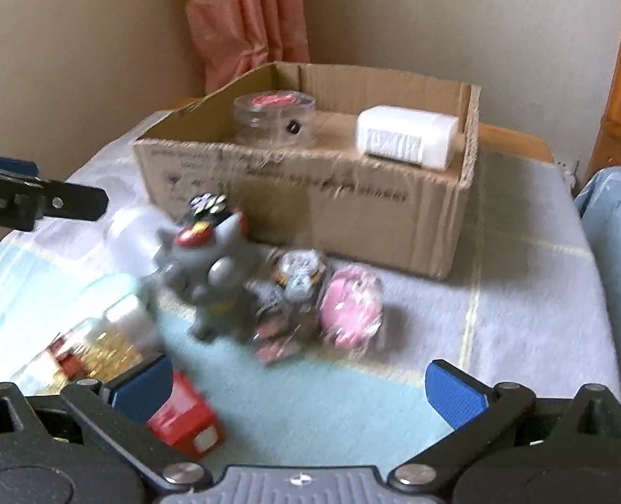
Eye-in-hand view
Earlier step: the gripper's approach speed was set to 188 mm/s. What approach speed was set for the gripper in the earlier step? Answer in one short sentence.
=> The approach speed was set to 188 mm/s.
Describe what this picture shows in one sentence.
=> A gripper with dark fingers and blue pads is over a cloth-covered surface holding a grey figure, some small wrapped items and an open cardboard box.
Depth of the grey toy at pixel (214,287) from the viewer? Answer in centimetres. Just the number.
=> 20.3
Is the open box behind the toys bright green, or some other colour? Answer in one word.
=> Brown
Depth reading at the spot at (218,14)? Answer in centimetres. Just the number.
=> 65.8
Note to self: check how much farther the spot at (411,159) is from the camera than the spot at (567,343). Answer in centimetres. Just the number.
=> 11.3
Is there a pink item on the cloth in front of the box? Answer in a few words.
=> Yes, there is one.
